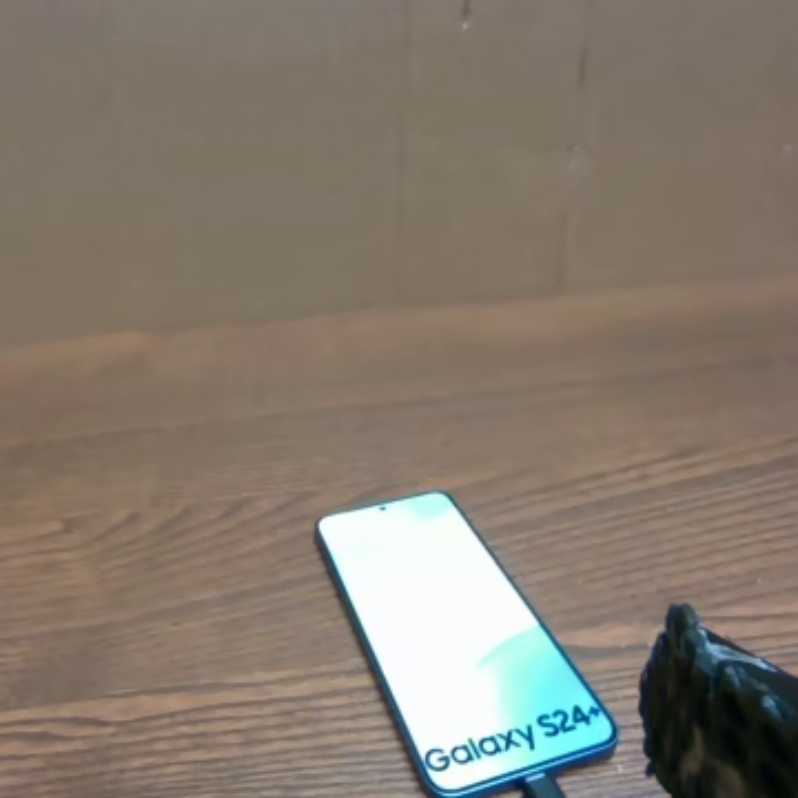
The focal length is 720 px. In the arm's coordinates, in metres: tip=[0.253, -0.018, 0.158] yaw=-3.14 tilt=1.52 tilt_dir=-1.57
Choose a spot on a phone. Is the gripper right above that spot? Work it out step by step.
Phone: pixel (497, 708)
Spot straight below the gripper: below the image
Offset right in the image: about 0.065 m
Offset up in the image: about 0.115 m
Image right, in the arm's axes = (cos(yaw), sin(yaw)) = (cos(-3.14), sin(-3.14)) = (-1.000, -0.002)
Image up, in the arm's axes = (-sin(yaw), cos(yaw)) = (0.002, -1.000)
Move = offset right * image right + offset up * image up = 0.065 * (-1.000, -0.002) + 0.115 * (0.002, -1.000) = (-0.065, -0.115) m
New position = tip + move = (0.253, -0.018) + (-0.065, -0.115) = (0.188, -0.133) m
Distance to move = sqrt((-0.065)^2 + (-0.115)^2) = 0.132 m
Lined up (within 0.02 m)? 0.132 >= 0.02, so no
